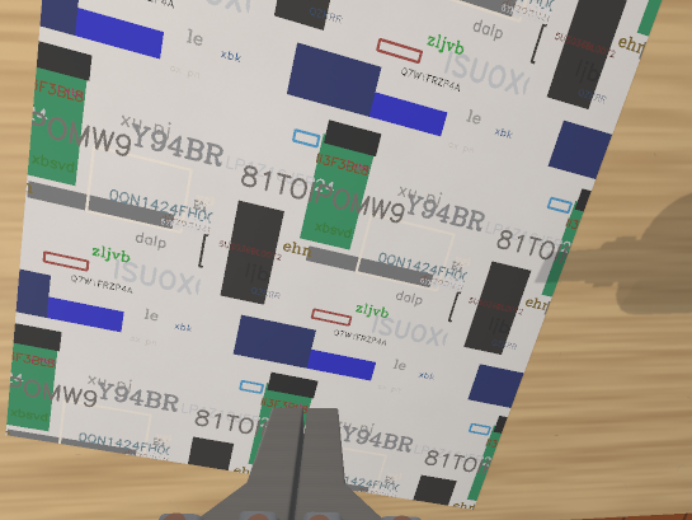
point (563, 465) depth (from camera): 20 centimetres
real distance point (516, 176) to point (263, 143): 10 centimetres
point (646, 243) z distance from camera: 18 centimetres
range to point (38, 154): 15 centimetres
distance camera to point (263, 143): 16 centimetres
viewer distance to point (238, 350): 17 centimetres
